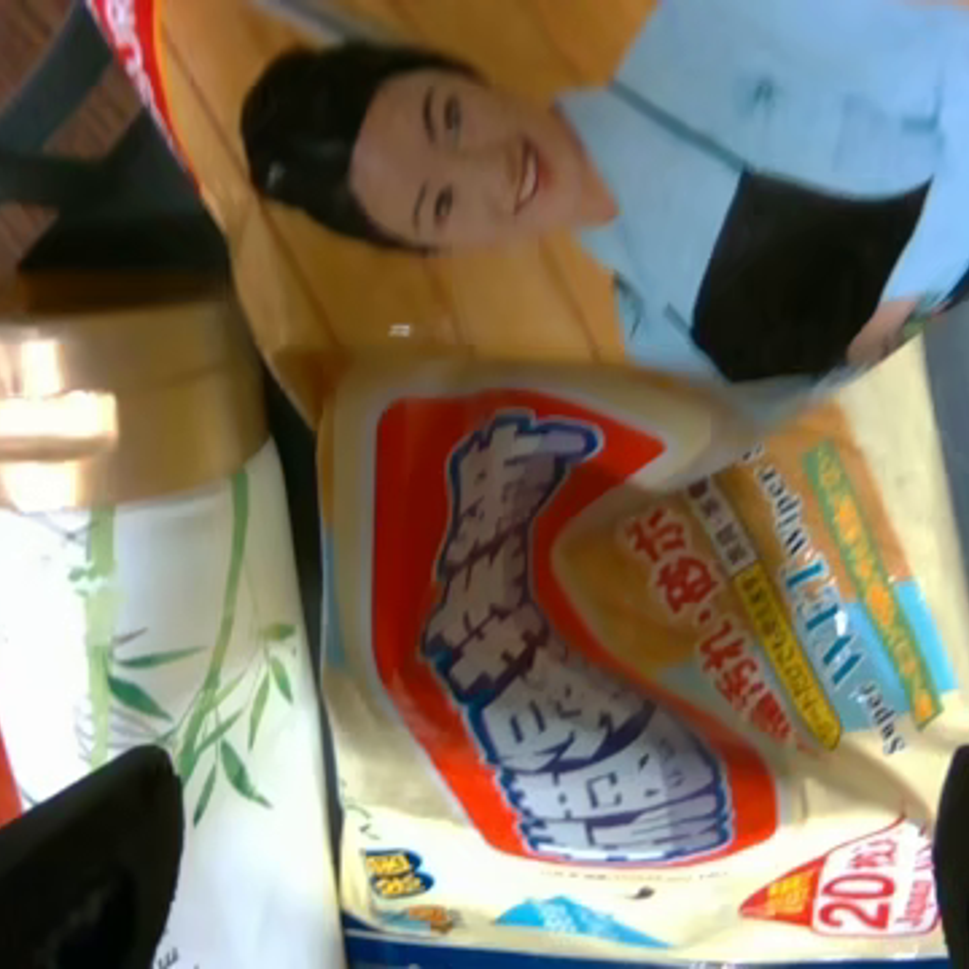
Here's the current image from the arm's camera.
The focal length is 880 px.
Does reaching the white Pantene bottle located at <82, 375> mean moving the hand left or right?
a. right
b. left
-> b
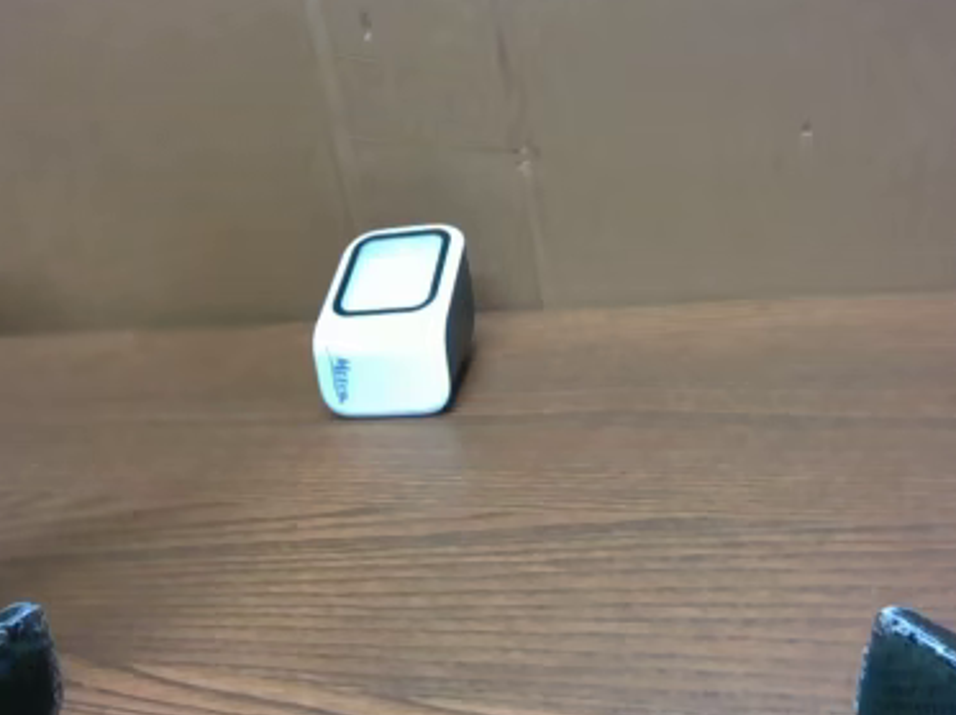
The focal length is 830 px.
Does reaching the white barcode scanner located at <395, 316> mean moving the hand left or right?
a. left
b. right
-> a
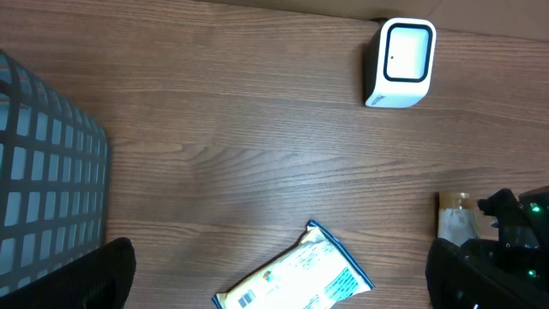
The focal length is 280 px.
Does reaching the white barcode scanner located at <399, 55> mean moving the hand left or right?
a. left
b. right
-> b
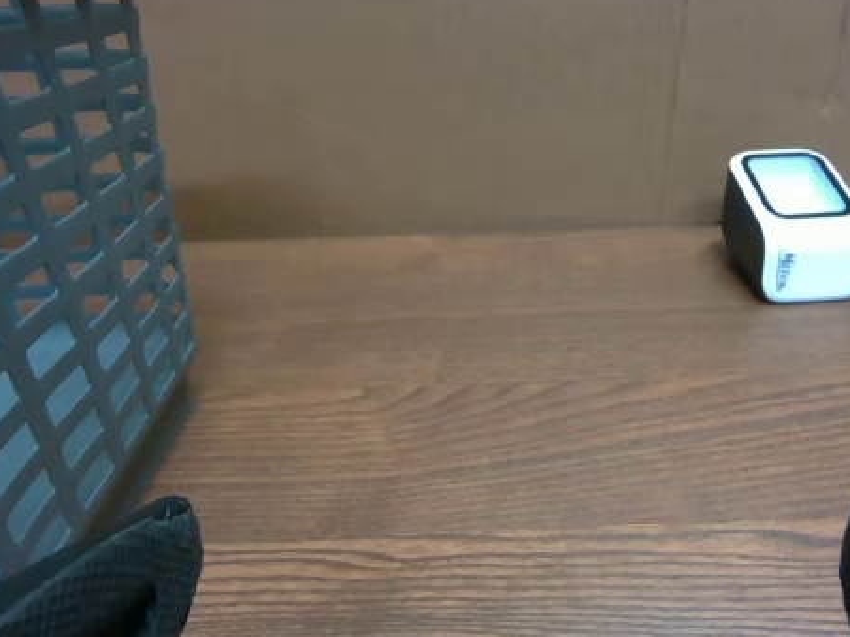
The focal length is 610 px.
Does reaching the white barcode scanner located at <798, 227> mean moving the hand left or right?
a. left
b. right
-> b
